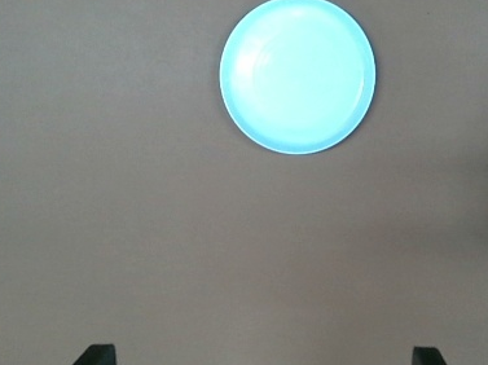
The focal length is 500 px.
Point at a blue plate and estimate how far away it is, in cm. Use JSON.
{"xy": [298, 60], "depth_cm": 60.0}
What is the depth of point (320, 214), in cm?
64.2
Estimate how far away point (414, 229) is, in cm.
63.9
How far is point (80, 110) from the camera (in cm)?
63.4
